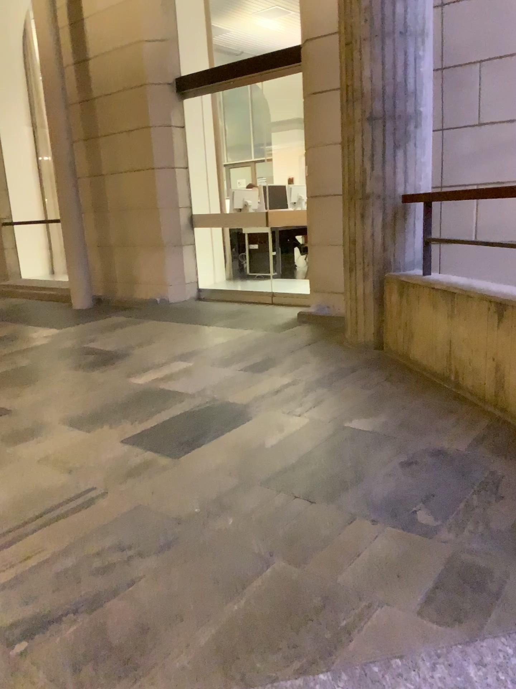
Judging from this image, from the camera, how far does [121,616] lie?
1341mm

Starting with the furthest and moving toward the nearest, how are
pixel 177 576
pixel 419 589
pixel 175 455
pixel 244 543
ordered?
pixel 175 455
pixel 244 543
pixel 177 576
pixel 419 589

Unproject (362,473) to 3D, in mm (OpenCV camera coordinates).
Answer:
(367, 473, 1984)

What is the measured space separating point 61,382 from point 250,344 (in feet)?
4.11

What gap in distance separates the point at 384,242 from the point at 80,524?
2.39 metres

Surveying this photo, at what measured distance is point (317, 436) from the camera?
7.62 ft

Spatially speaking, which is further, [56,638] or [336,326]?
[336,326]

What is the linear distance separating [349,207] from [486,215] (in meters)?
0.93

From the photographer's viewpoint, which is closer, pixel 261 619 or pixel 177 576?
pixel 261 619

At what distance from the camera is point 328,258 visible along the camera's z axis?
4.63 m

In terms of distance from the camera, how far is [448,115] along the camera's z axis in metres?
3.94

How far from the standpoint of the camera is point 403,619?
128cm

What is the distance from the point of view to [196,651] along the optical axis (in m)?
1.22

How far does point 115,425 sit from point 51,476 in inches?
19.9

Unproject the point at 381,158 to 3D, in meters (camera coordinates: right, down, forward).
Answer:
(0.72, -1.02, 3.29)

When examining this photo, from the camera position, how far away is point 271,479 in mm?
1979

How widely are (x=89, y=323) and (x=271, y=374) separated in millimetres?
2350

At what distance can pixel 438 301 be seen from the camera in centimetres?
286

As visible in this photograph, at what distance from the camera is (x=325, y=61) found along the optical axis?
424 cm

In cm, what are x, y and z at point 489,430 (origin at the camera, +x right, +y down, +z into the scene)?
(92, 37, 227)

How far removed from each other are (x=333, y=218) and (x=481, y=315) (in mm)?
2171

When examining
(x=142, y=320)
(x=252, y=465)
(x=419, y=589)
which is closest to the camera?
(x=419, y=589)

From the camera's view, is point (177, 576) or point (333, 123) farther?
point (333, 123)
